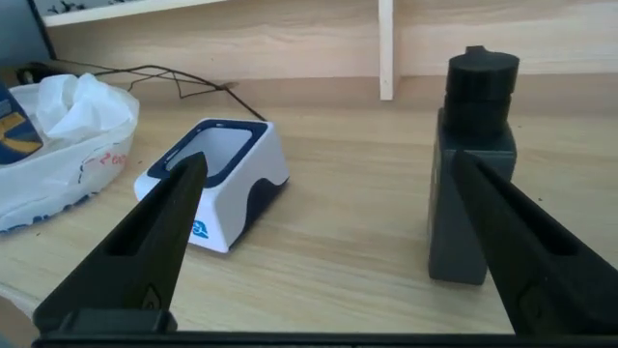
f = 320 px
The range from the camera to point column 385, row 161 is 31 centimeters.
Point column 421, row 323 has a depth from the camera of 18 centimeters.
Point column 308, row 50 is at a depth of 53 centimeters.
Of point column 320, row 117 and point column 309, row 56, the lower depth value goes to point column 320, row 117.
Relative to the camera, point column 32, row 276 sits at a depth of 27 centimeters.
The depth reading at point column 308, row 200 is 28 centimeters.
